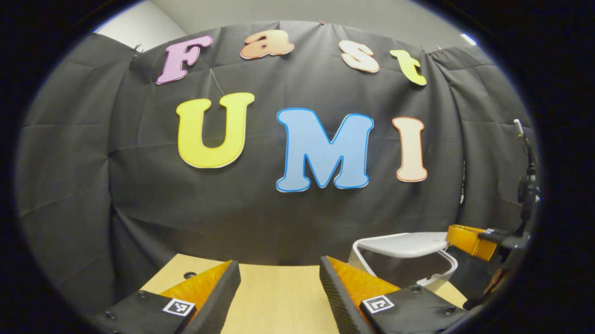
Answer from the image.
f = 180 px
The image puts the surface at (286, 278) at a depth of 21.3 inches.
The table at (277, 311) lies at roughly 14.2 inches from the camera.
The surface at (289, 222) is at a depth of 23.9 inches.
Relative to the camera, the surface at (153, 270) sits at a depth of 21.5 inches.
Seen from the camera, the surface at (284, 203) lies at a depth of 23.8 inches.
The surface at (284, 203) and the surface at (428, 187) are 24.7 inches apart.
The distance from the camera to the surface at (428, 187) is 24.5 inches.
